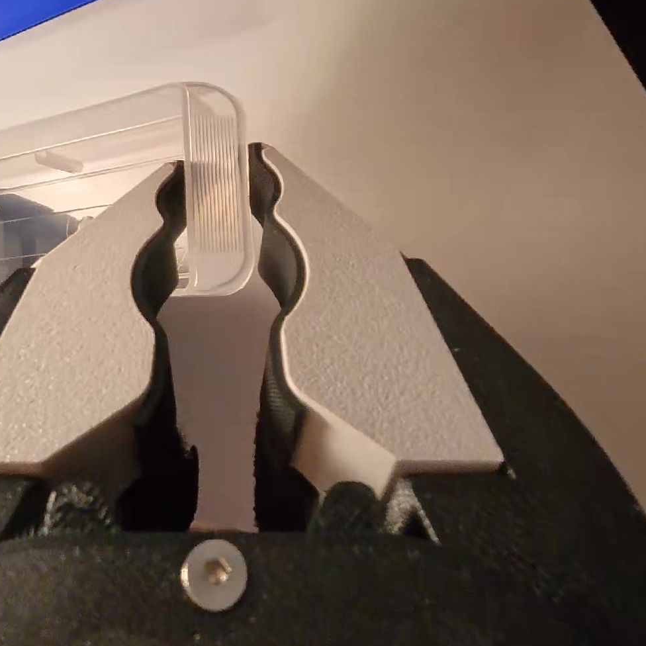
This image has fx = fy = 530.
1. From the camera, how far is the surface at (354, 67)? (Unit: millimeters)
Somewhere near 287 mm.
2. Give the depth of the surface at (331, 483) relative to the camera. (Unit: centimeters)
It's 7.7 cm away.
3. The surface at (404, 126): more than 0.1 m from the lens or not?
Yes.
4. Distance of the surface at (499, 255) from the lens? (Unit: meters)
Approximately 0.262 m.
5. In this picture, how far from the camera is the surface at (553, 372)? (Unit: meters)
About 0.254 m.
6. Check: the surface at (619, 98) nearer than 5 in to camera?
No.
